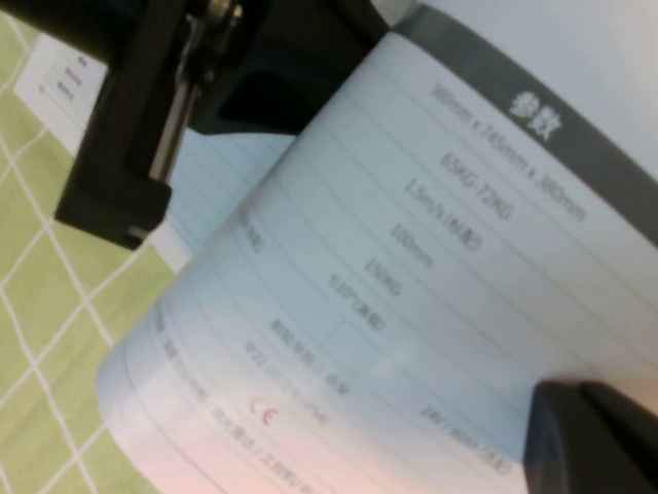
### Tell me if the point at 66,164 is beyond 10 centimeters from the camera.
Yes.

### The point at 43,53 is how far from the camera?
~31.1 centimeters.

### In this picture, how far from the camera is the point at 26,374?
~27.9 centimeters.

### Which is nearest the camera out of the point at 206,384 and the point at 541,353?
The point at 541,353.

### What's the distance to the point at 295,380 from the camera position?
~12.8 centimeters.

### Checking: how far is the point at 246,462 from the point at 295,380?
~2.3 centimeters.

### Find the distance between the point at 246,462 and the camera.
~13.5 centimeters.

